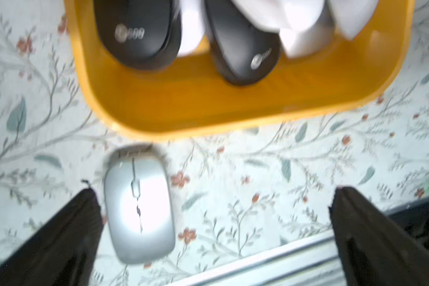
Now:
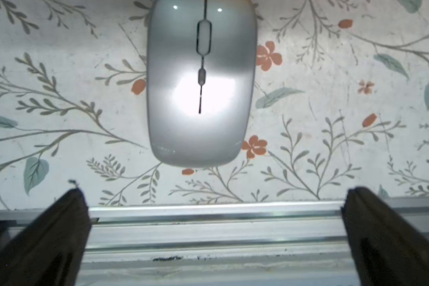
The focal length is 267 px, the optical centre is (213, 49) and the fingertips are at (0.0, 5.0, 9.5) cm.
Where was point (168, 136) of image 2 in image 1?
[127, 247]
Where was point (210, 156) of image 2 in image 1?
[158, 251]
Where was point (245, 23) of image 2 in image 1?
[159, 173]
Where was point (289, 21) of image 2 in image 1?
[188, 157]
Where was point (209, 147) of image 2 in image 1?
[155, 246]
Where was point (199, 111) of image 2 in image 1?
[141, 230]
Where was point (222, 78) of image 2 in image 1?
[151, 207]
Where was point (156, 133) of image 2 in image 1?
[119, 247]
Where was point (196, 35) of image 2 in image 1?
[131, 187]
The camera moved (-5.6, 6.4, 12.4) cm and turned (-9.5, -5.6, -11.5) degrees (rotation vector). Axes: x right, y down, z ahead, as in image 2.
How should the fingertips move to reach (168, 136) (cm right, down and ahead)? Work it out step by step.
Match in image 1: (127, 247)
Lens distortion: small
With the camera's turn undone = (127, 247) rotated by (9.5, 5.6, 11.5) degrees = (133, 166)
Disparity in x = 133 − 168 = -35 px
Pixels from centre = 133 − 213 = -80 px
Depth = (focal length × move right − pixels from centre × move ahead) ÷ disparity = (267 × (-5.6) − (-80) × 12.4) ÷ (-35) = (-1495.2 − (-992)) ÷ (-35) = -503.2 ÷ (-35) = 14.4 cm
Right of the camera ≈ -2.4 cm
Down from the camera ≈ 4.4 cm
From the fingertips = (right, down, depth) − fingertips = (-2.4, 4.4, 14.4) − (0.0, 5.0, 9.5) = (-2.4, -0.6, 4.9) cm
If I closed now, would that point be between the fingertips? no
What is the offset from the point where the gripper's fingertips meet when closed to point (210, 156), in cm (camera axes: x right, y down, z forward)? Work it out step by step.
Match in image 1: (158, 251)
Lens distortion: small
With the camera's turn undone = (158, 251) rotated by (9.5, 5.6, 11.5) degrees = (158, 175)
Disparity in x = 158 − 210 = -52 px
Pixels from centre = 158 − 213 = -55 px
Depth = (focal length × move right − pixels from centre × move ahead) ÷ disparity = (267 × (-5.6) − (-55) × 12.4) ÷ (-52) = (-1495.2 − (-682)) ÷ (-52) = -813.2 ÷ (-52) = 15.6 cm
Right of the camera ≈ -0.2 cm
Down from the camera ≈ 5.8 cm
From the fingertips = (right, down, depth) − fingertips = (-0.2, 5.8, 15.6) − (0.0, 5.0, 9.5) = (-0.2, 0.8, 6.1) cm
If I closed now, would that point be between the fingertips? no
